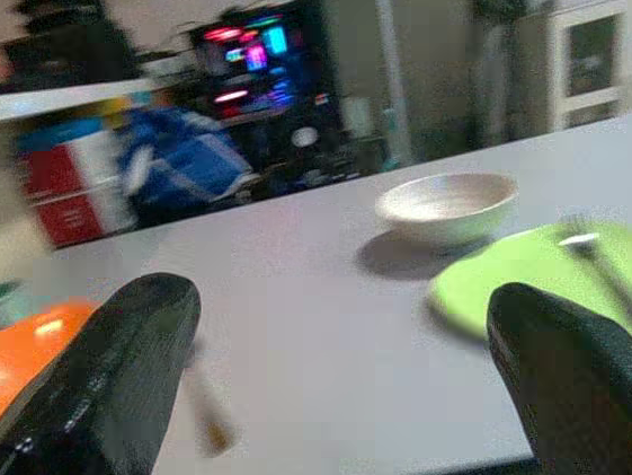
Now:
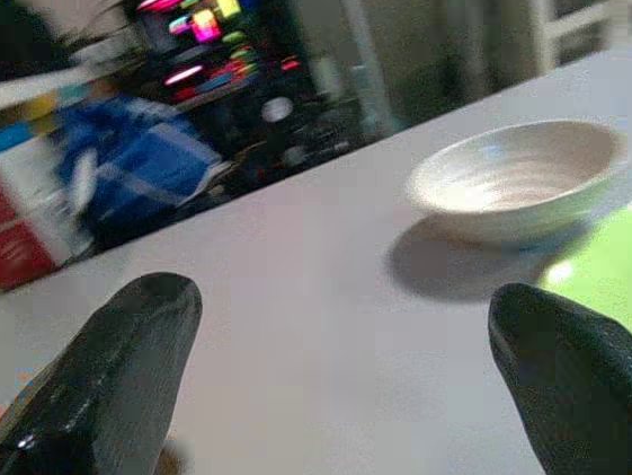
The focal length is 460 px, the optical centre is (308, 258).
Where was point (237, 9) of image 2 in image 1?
[285, 48]
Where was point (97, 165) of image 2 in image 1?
[152, 159]
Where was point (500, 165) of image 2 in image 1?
[443, 196]
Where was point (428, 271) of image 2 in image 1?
[379, 261]
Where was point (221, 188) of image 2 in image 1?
[247, 193]
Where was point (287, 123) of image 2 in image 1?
[312, 149]
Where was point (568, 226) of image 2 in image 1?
[478, 239]
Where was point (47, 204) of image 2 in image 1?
[106, 184]
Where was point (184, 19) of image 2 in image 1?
[239, 51]
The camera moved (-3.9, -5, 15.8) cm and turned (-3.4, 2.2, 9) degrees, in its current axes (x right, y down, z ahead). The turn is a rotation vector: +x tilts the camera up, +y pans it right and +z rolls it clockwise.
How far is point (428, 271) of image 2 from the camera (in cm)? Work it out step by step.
In image 1: (379, 261)
Lens distortion: small
With the camera's turn undone = (379, 261) rotated by (3.4, -2.2, -9) degrees = (359, 224)
Disparity in x = 359 − 428 = -69 px
Pixels from centre = 359 − 308 = 51 px
Depth = (focal length × move right − pixels from centre × move ahead) / disparity = (460 × (-3.9) − 51 × 15.8) / (-69) = (-1794 − 805.8) / (-69) = -2599.8 / (-69) = 37.7 cm
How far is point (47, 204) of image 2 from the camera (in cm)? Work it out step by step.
In image 1: (106, 184)
Lens distortion: small
With the camera's turn undone = (106, 184) rotated by (3.4, -2.2, -9) degrees = (71, 189)
Disparity in x = 71 − 47 = 24 px
Pixels from centre = 71 − 308 = -237 px
Depth = (focal length × move right − pixels from centre × move ahead) / disparity = (460 × (-3.9) − (-237) × 15.8) / 24 = (-1794 − (-3744.6)) / 24 = 1950.6 / 24 = 81.3 cm
